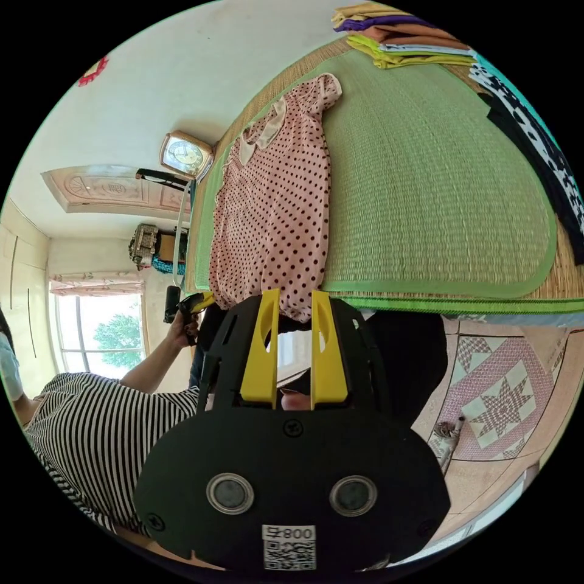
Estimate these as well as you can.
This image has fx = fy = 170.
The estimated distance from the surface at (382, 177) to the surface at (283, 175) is 8 inches.
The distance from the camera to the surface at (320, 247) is 8 inches.
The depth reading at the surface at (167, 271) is 85 inches.
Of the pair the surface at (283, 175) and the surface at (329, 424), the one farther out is the surface at (283, 175).
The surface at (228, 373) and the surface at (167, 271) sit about 112 inches from each other.
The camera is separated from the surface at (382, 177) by 6 inches.
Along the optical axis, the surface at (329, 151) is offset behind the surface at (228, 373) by 5 inches.
